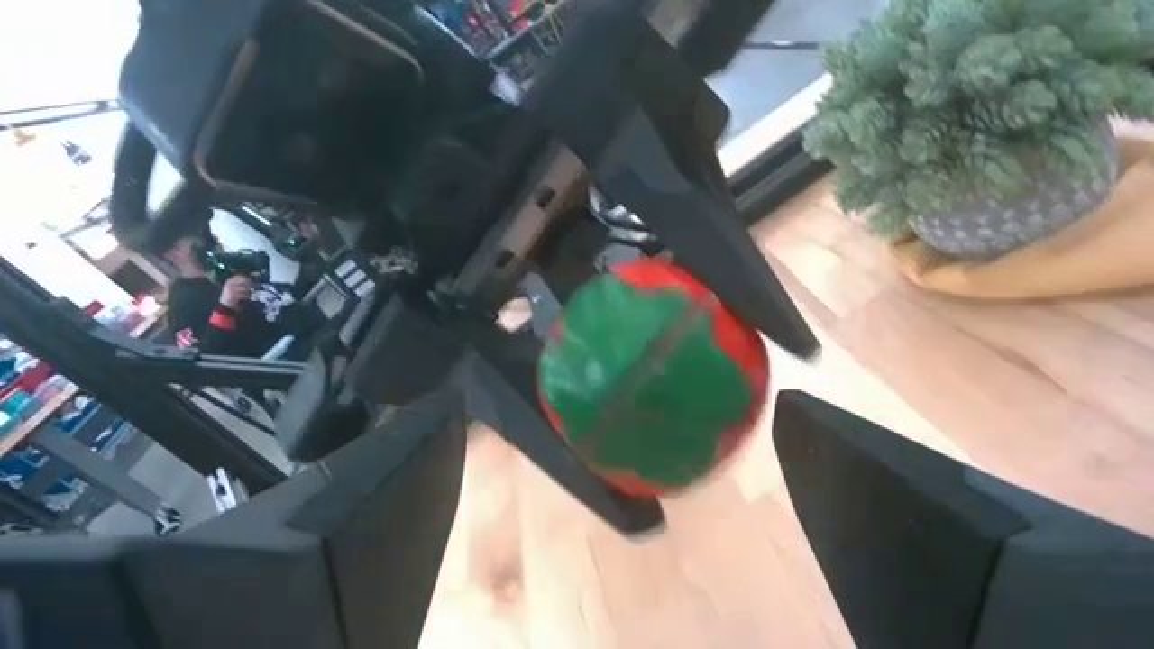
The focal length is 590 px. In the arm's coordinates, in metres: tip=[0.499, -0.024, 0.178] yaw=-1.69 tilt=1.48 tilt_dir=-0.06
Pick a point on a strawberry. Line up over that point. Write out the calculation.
Strawberry: at (653, 372)
Going straight down, the gripper lands at: (630, 418)
Gap right in the image: about 0.010 m
Gap up in the image: about -0.004 m
Image right, in the arm's axes = (cos(yaw), sin(yaw)) = (cos(-1.69), sin(-1.69)) = (-0.119, -0.993)
Image up, in the arm's axes = (-sin(yaw), cos(yaw)) = (0.993, -0.119)
Move = gap right * image right + gap up * image up = 0.010 * (-0.119, -0.993) + (-0.004) * (0.993, -0.119) = (-0.005, -0.009) m
Target = tip + move = (0.499, -0.024) + (-0.005, -0.009) = (0.494, -0.033) m
Distance to move = sqrt((-0.005)^2 + (-0.009)^2) = 0.010 m
Lined up already (within 0.02 m)? 0.010 < 0.02, so yes
